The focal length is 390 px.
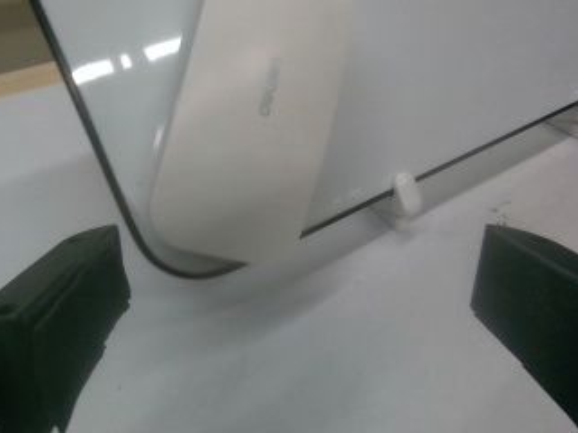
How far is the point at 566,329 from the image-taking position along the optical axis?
0.072 metres

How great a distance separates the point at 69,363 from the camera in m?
0.064

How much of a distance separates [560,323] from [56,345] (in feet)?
0.288

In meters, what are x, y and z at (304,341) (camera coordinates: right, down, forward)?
(0.007, 0.057, 0.178)

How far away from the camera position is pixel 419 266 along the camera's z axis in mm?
209

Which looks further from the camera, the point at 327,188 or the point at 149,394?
the point at 327,188

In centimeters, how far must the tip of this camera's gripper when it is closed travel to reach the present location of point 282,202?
4.1

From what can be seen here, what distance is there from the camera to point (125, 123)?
147 mm

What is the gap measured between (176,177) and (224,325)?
0.254 ft

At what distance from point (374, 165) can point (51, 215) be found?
187mm

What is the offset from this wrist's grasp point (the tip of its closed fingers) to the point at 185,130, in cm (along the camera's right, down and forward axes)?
(-3.9, -3.7, 2.5)

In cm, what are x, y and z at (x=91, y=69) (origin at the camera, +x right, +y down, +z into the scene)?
(-7.5, -5.6, 14.2)

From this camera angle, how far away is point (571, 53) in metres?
0.265

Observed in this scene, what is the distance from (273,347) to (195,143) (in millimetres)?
96

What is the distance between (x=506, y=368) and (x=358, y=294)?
0.224 ft

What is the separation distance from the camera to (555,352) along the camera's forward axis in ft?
0.244

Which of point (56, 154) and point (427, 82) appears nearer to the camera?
point (427, 82)

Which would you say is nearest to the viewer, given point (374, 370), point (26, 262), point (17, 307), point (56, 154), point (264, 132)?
point (17, 307)

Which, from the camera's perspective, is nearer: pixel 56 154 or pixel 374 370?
pixel 374 370

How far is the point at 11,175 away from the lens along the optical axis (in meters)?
0.241

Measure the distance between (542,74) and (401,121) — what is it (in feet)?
0.381

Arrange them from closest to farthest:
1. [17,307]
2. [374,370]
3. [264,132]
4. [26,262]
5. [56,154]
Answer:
[17,307], [264,132], [374,370], [26,262], [56,154]

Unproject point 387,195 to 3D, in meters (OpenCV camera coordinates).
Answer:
(0.050, -0.011, 0.206)

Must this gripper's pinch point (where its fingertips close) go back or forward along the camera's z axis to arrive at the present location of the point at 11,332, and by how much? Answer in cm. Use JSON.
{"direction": "back", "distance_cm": 5.8}

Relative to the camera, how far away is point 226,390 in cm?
16.1

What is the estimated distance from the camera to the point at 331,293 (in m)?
0.195

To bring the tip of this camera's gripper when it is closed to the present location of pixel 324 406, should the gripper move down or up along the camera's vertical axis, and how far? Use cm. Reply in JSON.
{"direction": "down", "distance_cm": 7.1}
